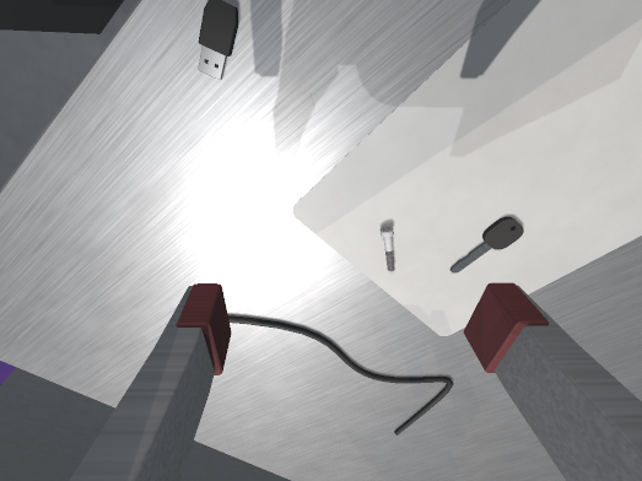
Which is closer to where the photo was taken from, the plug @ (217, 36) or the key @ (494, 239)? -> The plug.
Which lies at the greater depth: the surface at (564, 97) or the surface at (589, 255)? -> The surface at (589, 255).
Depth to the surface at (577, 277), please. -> 26.2 cm.
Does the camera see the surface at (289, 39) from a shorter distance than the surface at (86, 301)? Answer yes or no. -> Yes.
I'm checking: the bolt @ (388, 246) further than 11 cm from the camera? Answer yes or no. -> Yes.
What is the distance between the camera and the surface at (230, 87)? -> 15.6 cm.
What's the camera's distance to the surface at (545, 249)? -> 24.0 cm.
